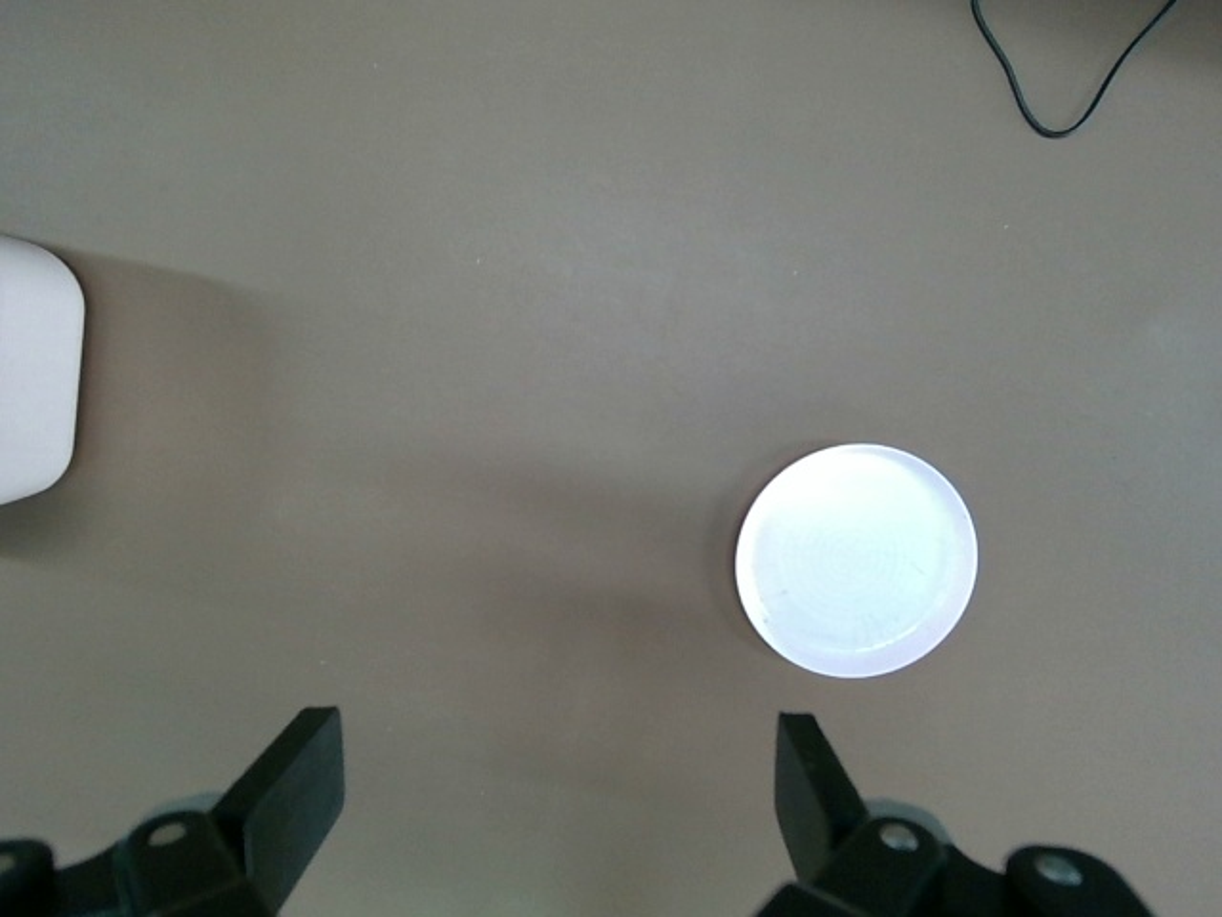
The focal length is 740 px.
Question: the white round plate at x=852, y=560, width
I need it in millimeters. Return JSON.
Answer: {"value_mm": 189}

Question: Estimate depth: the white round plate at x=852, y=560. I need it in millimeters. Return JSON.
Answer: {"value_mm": 587}

